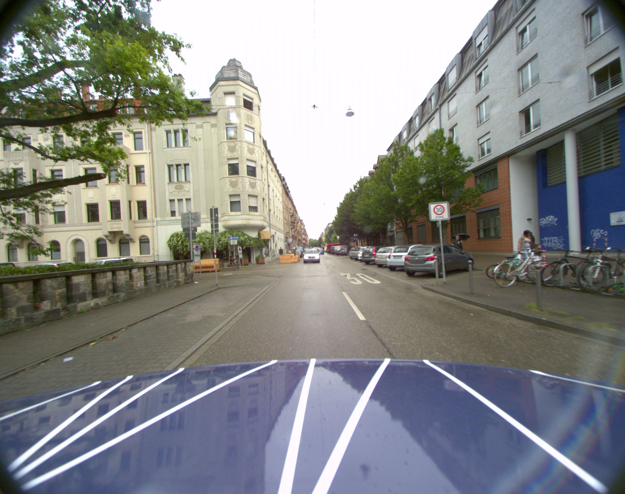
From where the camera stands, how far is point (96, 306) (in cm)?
600

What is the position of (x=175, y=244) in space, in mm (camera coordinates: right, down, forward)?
(-13476, -519, 21438)

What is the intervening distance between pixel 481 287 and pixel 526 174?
14.3m

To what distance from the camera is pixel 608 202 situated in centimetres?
1078

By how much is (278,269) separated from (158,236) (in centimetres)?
1422

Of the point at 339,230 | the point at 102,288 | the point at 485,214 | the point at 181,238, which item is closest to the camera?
the point at 102,288

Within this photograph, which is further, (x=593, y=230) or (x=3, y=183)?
(x=593, y=230)

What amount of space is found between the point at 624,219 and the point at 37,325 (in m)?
21.2

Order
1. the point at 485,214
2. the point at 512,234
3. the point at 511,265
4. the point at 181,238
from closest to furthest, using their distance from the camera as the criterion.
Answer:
the point at 511,265 < the point at 512,234 < the point at 485,214 < the point at 181,238

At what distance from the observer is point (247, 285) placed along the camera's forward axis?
10287 millimetres

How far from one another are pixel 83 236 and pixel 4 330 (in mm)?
25868

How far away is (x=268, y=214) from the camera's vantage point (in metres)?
30.2

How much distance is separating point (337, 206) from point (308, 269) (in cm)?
2924

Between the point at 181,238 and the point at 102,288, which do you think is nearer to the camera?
the point at 102,288

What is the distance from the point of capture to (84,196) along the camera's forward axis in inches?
890

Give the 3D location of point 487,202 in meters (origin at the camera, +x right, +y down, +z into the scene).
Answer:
(13.86, -3.79, 17.51)

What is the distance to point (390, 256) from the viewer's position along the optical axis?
522 inches

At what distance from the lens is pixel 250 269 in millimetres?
20431

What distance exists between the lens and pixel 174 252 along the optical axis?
23083 millimetres

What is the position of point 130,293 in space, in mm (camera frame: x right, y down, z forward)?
(-5967, 1428, 7156)

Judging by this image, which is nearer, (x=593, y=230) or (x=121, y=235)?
(x=593, y=230)

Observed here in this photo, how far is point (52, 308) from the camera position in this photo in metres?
5.00

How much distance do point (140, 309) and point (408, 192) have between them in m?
19.3
